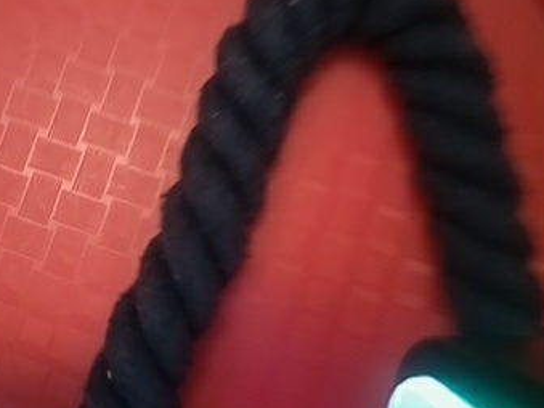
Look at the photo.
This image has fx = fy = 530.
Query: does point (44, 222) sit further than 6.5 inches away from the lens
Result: Nope.
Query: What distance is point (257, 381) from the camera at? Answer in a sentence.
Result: Along the camera's viewing axis, point (257, 381) is 4.2 inches out.
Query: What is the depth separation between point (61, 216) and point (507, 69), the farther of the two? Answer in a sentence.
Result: In this image, point (507, 69) is behind point (61, 216) by roughly 0.9 inches.
